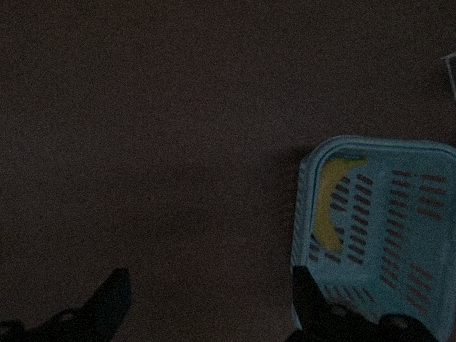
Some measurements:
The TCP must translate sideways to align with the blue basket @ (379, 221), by 10.8 in to the right.
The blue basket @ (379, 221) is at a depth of 19.1 in.
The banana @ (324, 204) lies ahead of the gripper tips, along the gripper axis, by 11.9 in.
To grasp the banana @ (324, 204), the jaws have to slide right.
